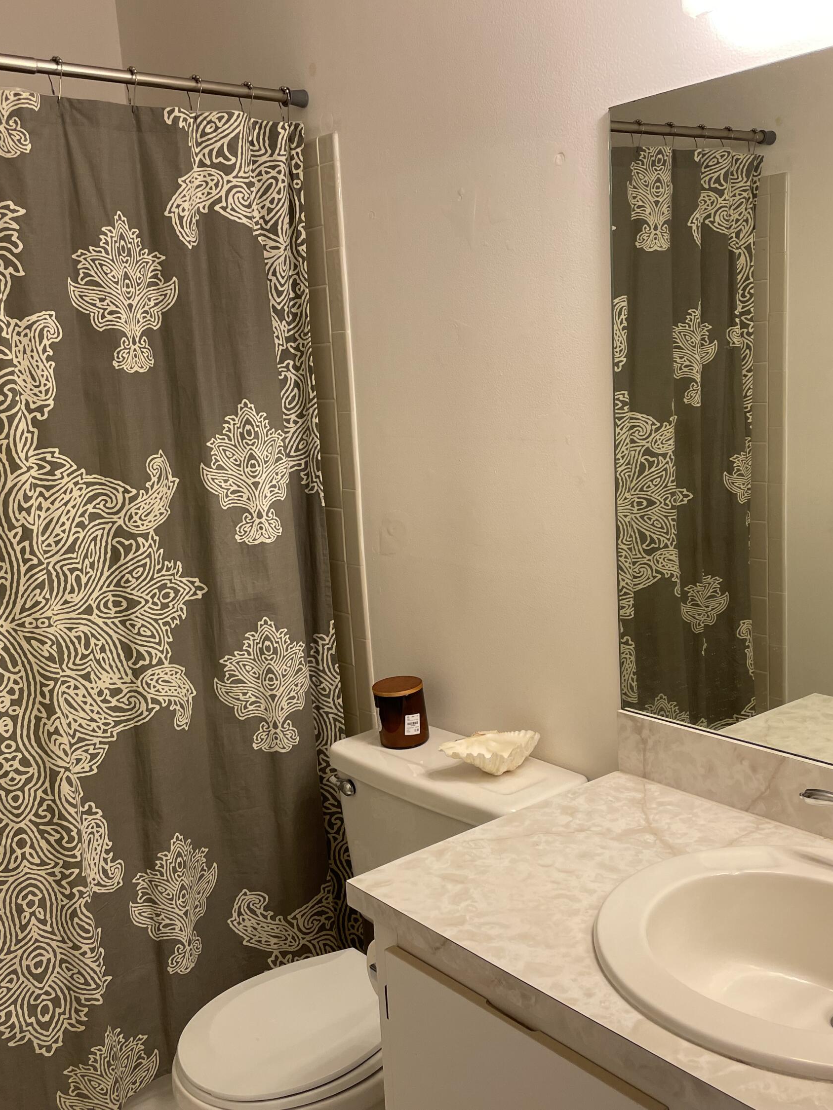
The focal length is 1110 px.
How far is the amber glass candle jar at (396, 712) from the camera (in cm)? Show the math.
Edges: (395, 676), (406, 749)
Physical span ≈ 13.4 cm
Span in pixels = √((406 − 395)² + (749 − 676)²) = 74 px
Distance from the camera = focal length × physical span ÷ span in pixels = 1110 × 13.4 ÷ 74 = 201.0 cm
